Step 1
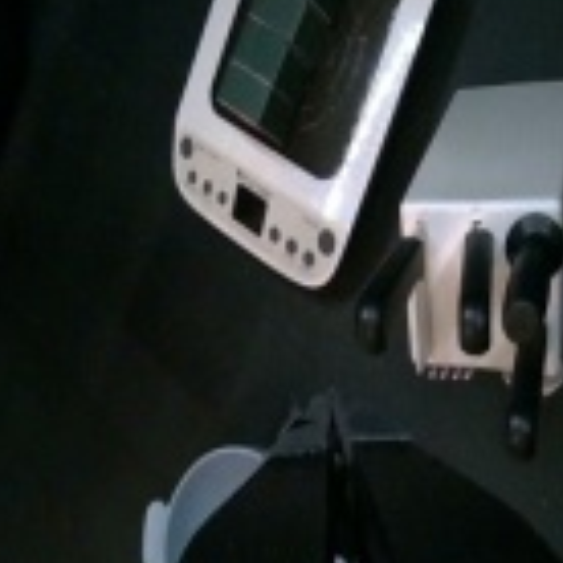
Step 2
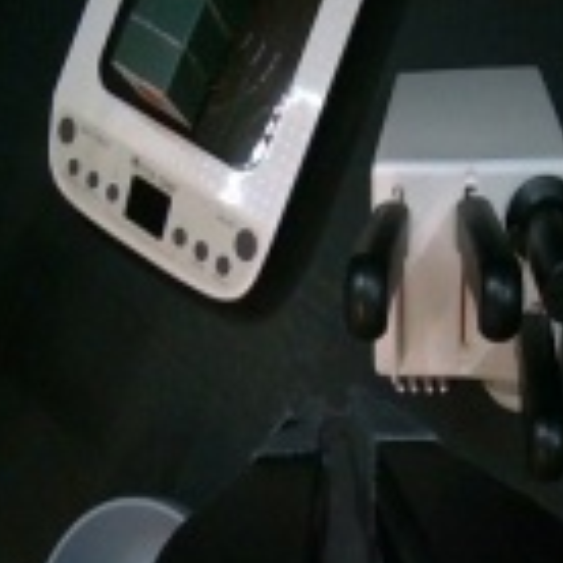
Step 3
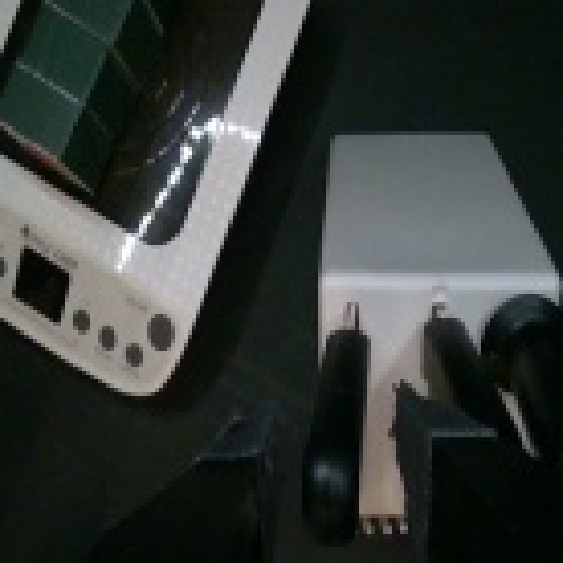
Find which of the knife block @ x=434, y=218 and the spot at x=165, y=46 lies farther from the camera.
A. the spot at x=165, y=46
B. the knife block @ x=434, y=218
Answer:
A
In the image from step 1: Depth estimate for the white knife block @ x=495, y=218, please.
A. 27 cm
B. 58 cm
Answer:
A
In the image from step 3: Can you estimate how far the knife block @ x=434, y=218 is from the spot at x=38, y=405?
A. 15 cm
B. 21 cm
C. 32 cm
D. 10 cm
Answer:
B
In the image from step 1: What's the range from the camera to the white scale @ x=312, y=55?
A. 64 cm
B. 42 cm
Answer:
B
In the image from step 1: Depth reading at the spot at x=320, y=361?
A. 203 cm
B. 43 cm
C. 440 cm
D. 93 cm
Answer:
B
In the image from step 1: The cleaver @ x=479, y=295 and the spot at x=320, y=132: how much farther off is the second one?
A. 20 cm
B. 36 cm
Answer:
A
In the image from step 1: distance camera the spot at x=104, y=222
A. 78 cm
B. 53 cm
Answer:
B
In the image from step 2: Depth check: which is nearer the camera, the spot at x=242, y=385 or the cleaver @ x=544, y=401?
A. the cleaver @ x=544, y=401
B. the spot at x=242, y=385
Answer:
A
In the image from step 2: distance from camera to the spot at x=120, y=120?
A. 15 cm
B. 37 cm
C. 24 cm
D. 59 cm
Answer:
B
